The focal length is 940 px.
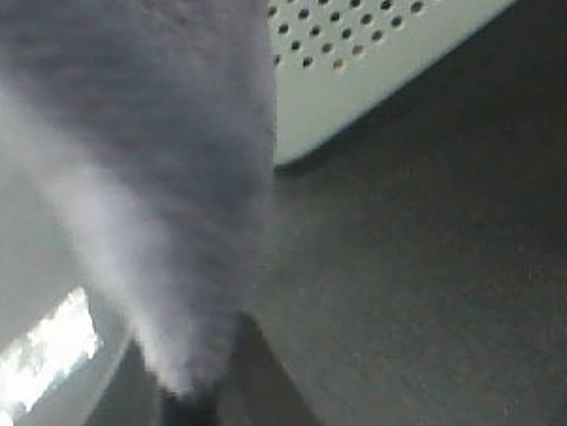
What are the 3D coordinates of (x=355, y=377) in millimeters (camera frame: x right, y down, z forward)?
(21, 49, 291)

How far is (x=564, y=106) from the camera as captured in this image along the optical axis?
11.90 inches

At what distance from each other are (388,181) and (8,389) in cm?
17.3

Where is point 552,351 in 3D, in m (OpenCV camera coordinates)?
(0.071, 0.036, 0.264)

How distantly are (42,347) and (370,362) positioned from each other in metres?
0.148

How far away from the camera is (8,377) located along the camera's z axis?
377 millimetres

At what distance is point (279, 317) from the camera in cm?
31.8

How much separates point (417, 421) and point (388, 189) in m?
0.081

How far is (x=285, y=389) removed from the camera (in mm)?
98

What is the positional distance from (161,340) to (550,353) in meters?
0.184

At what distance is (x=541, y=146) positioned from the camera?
0.299m

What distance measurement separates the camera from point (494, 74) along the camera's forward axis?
324 mm

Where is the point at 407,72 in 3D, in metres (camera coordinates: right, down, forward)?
(0.045, -0.051, 0.344)

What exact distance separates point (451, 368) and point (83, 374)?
0.146 meters

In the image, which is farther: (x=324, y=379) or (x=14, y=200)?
(x=14, y=200)

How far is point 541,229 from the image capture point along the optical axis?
0.284m

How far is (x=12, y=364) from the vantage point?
14.95 inches

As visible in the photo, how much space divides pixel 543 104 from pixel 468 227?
1.85 inches

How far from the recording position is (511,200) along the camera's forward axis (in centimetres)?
29.5
